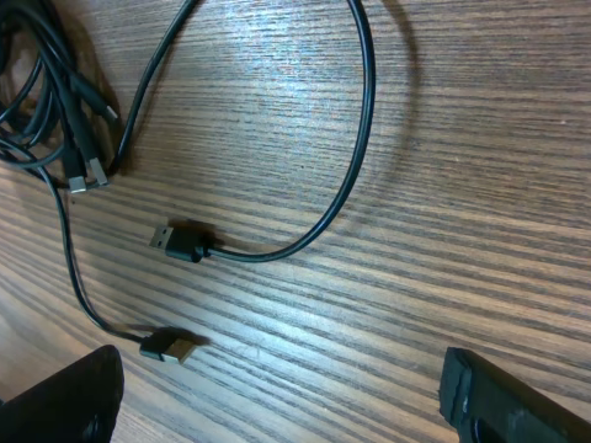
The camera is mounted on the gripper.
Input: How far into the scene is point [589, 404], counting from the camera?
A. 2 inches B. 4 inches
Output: B. 4 inches
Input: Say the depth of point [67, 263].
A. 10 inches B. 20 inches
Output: A. 10 inches
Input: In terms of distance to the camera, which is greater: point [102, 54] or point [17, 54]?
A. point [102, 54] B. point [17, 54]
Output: B. point [17, 54]
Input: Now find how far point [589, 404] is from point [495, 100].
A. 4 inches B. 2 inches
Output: A. 4 inches
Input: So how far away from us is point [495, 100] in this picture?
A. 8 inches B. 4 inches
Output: B. 4 inches
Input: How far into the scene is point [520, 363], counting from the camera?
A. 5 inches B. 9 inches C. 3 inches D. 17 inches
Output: A. 5 inches
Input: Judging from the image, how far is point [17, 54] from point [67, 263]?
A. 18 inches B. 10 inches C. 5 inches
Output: C. 5 inches
